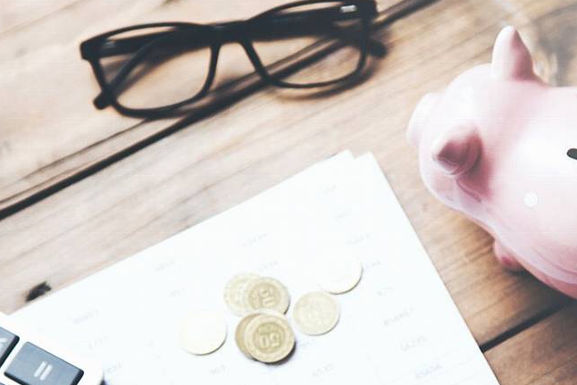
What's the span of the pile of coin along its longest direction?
Approx. 89 mm
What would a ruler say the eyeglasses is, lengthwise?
Approx. 138 mm
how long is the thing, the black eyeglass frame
Approx. 142 mm
